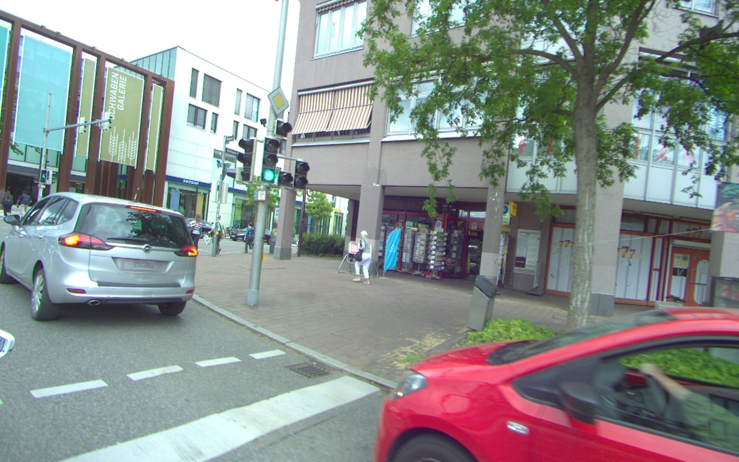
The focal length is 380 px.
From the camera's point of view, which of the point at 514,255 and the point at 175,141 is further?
the point at 175,141

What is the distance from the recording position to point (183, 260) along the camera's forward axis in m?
5.46

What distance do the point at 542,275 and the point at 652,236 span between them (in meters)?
4.10

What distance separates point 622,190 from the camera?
34.5 feet

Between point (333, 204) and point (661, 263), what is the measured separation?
49.2 m

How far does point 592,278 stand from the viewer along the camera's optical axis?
5.20m

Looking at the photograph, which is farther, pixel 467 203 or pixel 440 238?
pixel 467 203

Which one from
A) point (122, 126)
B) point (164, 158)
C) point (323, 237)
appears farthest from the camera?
point (164, 158)

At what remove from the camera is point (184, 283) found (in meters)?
5.46

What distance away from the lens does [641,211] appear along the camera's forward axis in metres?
13.3

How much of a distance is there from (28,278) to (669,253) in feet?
59.2

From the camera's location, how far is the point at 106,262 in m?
4.75

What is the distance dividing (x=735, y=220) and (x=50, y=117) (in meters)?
37.5

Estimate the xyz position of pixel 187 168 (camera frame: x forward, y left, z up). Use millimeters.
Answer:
(39155, 18923, 7204)

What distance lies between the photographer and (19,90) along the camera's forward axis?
26.6 m

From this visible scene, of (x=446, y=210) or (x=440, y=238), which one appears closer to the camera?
(x=440, y=238)

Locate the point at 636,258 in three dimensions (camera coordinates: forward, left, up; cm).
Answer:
(1360, -949, -60)

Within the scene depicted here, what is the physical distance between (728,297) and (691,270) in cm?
1174

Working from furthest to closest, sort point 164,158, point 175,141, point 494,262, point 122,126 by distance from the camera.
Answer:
1. point 175,141
2. point 164,158
3. point 122,126
4. point 494,262

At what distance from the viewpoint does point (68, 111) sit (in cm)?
2923

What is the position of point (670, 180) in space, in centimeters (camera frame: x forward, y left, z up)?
(1087, -856, 168)

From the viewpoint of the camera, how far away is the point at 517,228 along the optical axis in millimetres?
14403

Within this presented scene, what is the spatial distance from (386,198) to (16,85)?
33.4 meters
